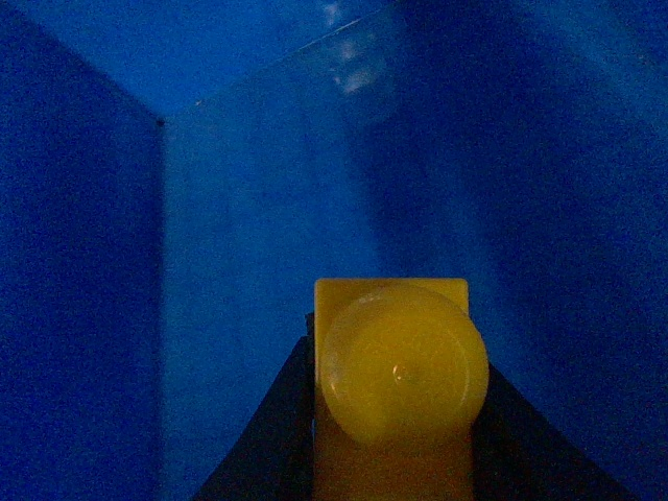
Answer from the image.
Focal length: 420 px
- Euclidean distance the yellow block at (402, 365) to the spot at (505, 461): 2.4cm
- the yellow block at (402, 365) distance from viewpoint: 7.0cm
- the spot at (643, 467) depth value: 20.3cm
